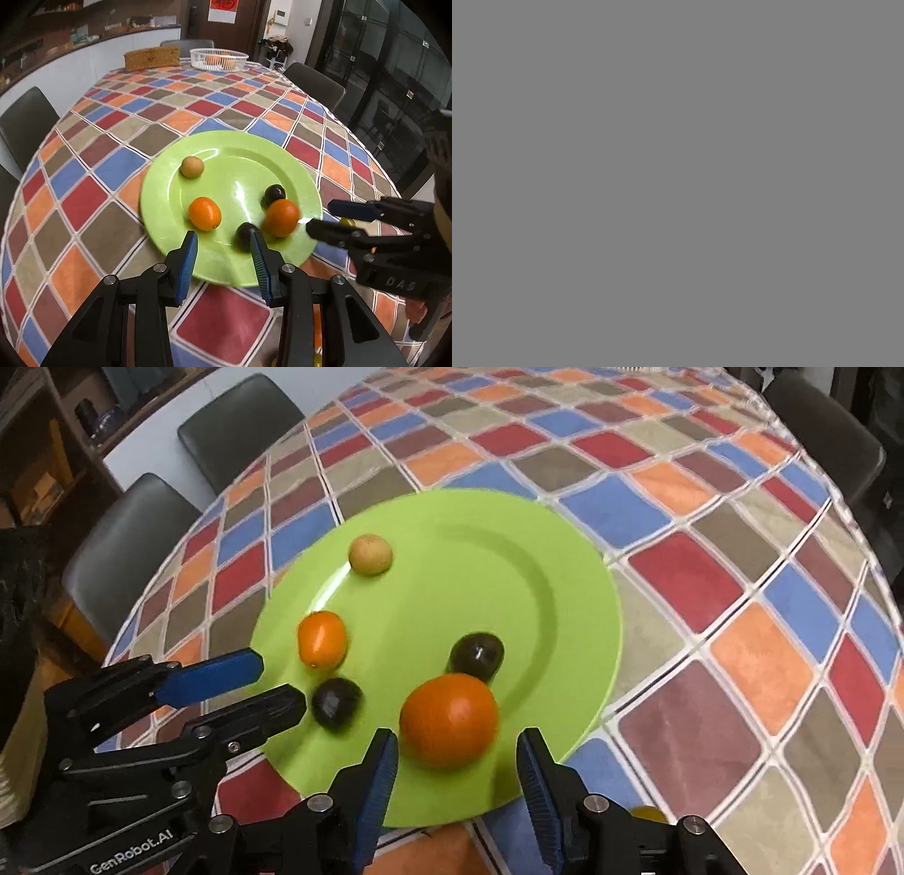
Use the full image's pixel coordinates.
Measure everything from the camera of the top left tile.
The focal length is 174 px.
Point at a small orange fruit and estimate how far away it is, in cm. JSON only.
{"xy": [204, 214], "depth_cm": 16.2}
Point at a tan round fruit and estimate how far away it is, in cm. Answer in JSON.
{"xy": [193, 167], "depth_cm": 20.4}
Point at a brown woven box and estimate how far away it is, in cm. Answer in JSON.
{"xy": [152, 58], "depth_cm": 54.8}
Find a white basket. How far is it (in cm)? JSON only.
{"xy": [219, 58], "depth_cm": 53.9}
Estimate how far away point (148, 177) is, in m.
0.193
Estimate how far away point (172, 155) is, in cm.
22.1
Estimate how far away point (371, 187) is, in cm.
27.6
